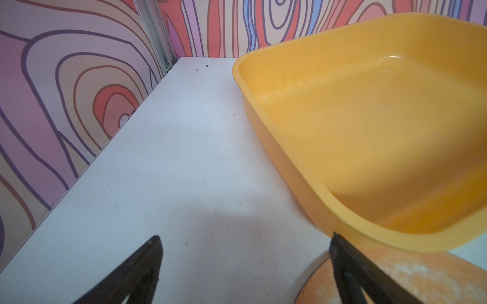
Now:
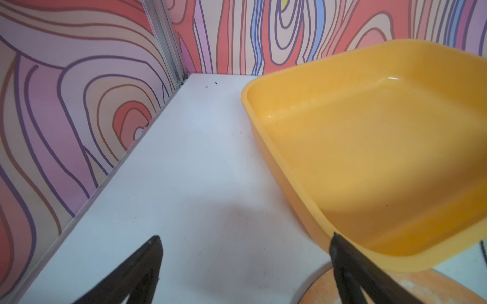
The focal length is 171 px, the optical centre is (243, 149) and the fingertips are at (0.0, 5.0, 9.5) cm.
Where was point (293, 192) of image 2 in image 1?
[296, 174]
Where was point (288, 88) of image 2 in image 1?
[285, 64]
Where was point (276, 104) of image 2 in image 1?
[272, 82]
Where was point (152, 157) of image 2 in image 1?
[136, 143]
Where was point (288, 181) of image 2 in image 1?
[291, 162]
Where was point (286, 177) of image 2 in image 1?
[289, 158]
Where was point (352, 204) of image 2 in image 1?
[359, 185]
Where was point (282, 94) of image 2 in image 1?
[279, 71]
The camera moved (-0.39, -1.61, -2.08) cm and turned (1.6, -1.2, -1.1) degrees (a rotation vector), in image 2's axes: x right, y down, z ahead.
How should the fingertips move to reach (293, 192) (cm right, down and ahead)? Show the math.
Same point in image 1: (296, 174)
Lens distortion: small, but non-square pixels can throw off triangulation
Estimated depth ≈ 14.2 cm
Right of the camera ≈ 4.1 cm
Down from the camera ≈ 3.3 cm
Offset = (right, down, depth) − fingertips = (4.1, 3.3, 14.2) − (0.0, 5.0, 9.5) = (4.1, -1.7, 4.7) cm
Is that point where the fingertips would close? no
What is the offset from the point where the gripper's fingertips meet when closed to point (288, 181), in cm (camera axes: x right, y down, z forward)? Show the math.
Same point in image 1: (291, 162)
Lens distortion: small, but non-square pixels can throw off triangulation
Estimated depth ≈ 14.3 cm
Right of the camera ≈ 3.8 cm
Down from the camera ≈ 2.5 cm
Offset = (right, down, depth) − fingertips = (3.8, 2.5, 14.3) − (0.0, 5.0, 9.5) = (3.8, -2.5, 4.8) cm
Is that point where the fingertips would close? no
